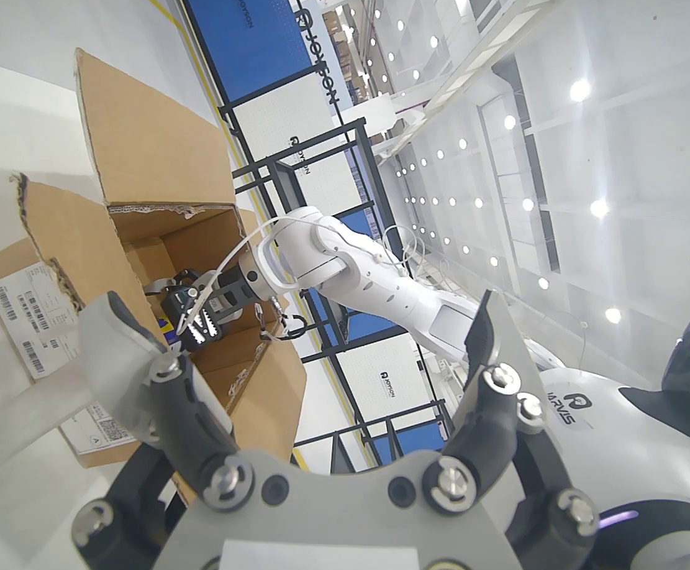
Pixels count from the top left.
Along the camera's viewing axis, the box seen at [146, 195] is 27 cm out.
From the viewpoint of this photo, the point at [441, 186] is 647 cm away.
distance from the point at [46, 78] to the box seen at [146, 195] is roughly 152 cm
